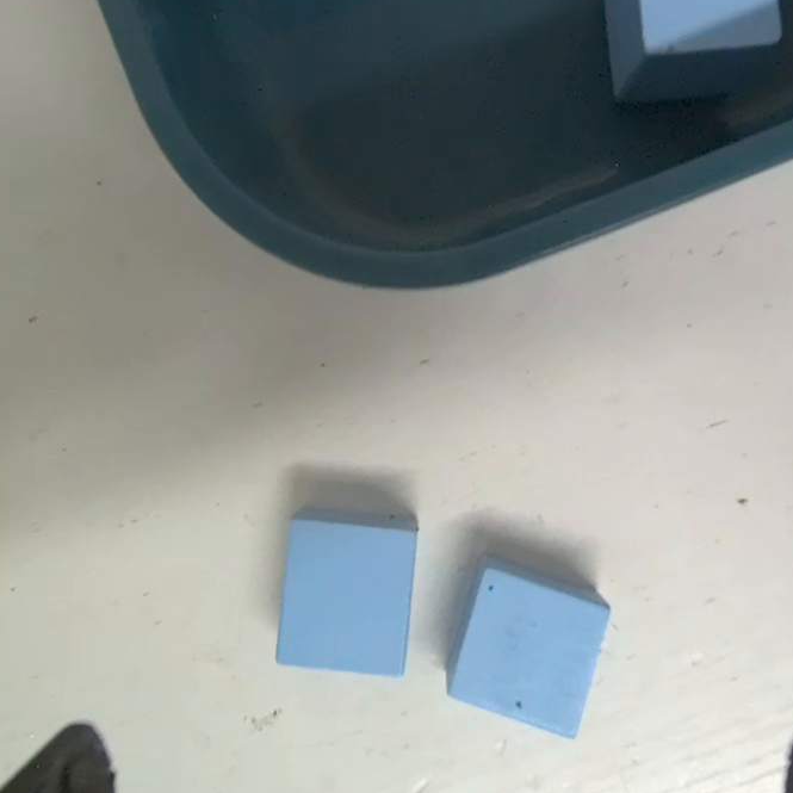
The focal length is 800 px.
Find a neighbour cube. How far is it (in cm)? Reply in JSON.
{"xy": [527, 646], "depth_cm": 17.8}
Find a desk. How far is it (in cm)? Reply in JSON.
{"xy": [749, 412], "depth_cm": 19.7}
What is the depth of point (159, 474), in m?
0.194
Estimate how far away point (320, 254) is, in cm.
13.2
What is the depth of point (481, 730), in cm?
19.0
